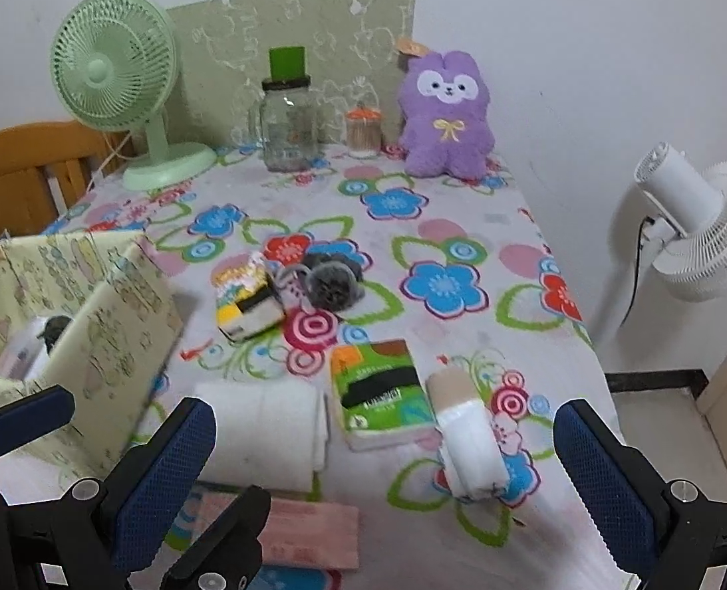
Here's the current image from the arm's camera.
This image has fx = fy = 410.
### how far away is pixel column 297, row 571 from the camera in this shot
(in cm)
18.3 centimetres

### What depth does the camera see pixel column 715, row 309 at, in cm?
86.0 centimetres

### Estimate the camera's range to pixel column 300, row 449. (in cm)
22.5 centimetres

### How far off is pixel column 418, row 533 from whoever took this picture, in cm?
20.0 centimetres

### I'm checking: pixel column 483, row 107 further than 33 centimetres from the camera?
yes

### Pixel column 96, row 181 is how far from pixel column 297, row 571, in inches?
35.6 inches

